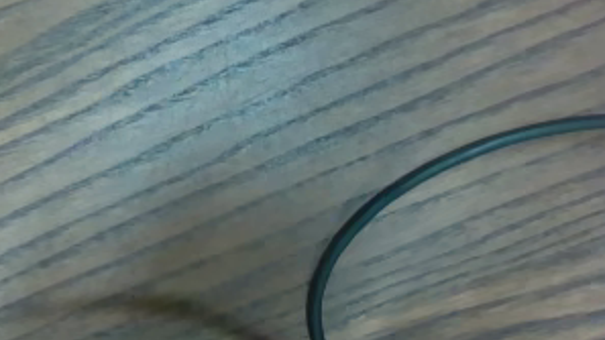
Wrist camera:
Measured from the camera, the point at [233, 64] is 19.2 centimetres away.
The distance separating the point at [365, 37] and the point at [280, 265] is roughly 7.1 centimetres.
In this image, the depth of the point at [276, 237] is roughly 19.1 centimetres.
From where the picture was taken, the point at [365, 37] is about 19.7 centimetres away.
